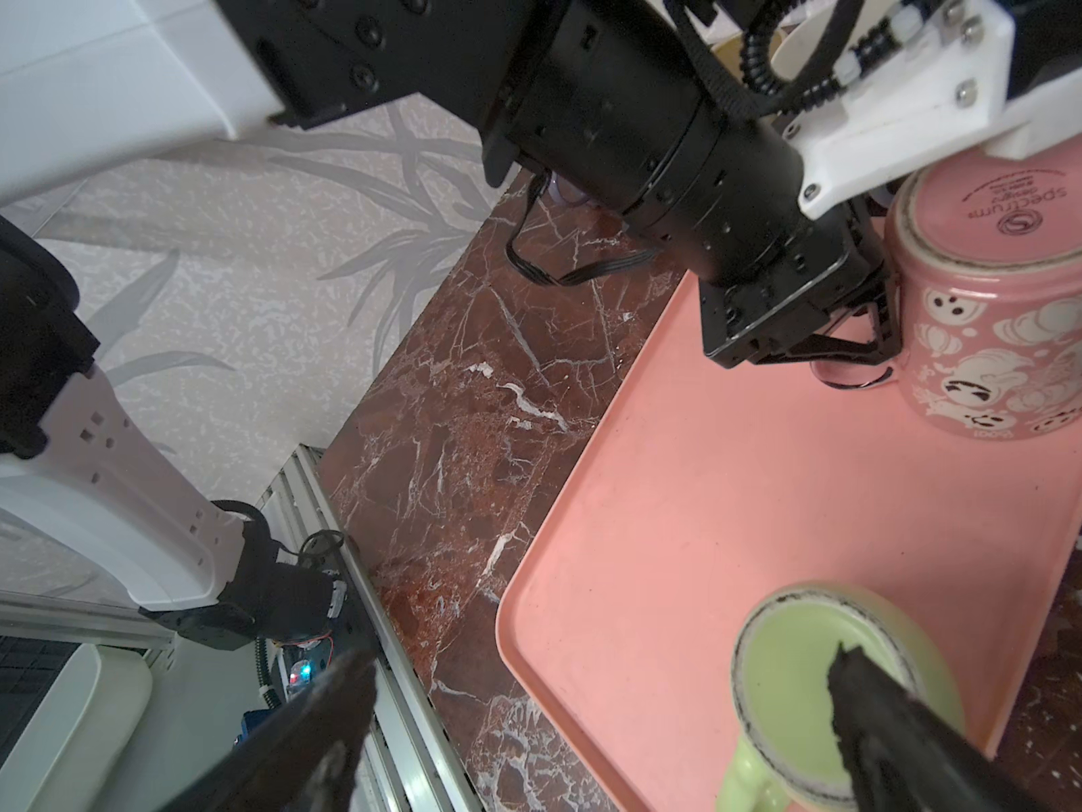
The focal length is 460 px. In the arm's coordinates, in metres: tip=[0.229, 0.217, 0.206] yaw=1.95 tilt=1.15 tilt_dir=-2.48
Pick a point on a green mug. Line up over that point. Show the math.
Green mug: pixel (793, 674)
Where the gripper would land: (732, 697)
Gap right in the picture ≈ 0.022 m
Gap up in the picture ≈ 0.005 m
Picture right, in the arm's axes = (cos(yaw), sin(yaw)) = (cos(1.95), sin(1.95)) = (-0.370, 0.929)
Picture up, in the arm's axes = (-sin(yaw), cos(yaw)) = (-0.929, -0.370)
Move = gap right · picture right + gap up · picture up = 0.022 · (-0.370, 0.929) + 0.005 · (-0.929, -0.370) = (-0.013, 0.019) m
New position = tip + move = (0.229, 0.217) + (-0.013, 0.019) = (0.216, 0.236) m
Length of the move = √((-0.013)² + 0.019²) = 0.023 m
Lined up to begin with (within 0.02 m)? 0.023 ≥ 0.02, so no
